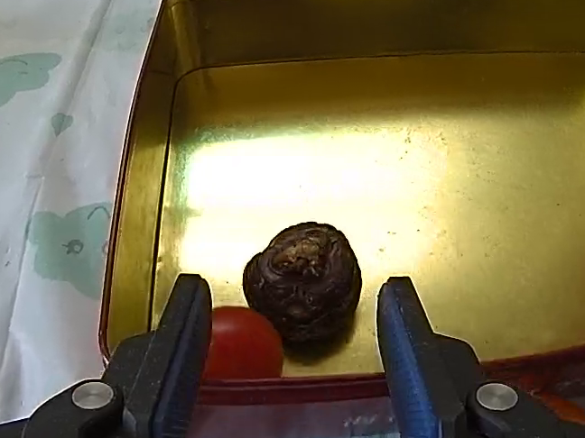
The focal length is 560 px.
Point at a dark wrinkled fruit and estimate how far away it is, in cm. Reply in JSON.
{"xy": [305, 282], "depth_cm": 16.3}
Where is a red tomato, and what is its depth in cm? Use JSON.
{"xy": [245, 347], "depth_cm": 14.3}
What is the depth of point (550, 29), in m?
0.259
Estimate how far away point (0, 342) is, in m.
0.170
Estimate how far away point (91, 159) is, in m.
0.230
